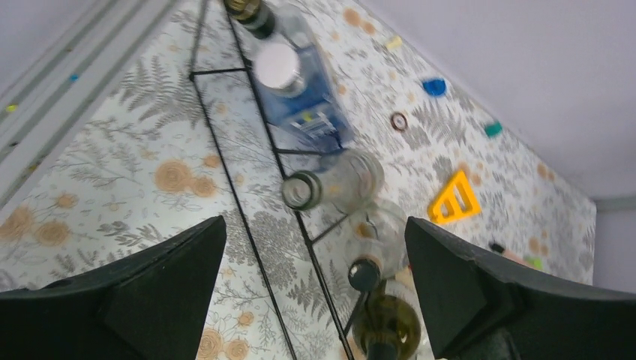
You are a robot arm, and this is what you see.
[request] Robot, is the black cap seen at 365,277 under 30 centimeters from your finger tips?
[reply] yes
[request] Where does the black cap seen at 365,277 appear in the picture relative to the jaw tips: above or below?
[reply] below
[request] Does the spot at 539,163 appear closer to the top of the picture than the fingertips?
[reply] yes
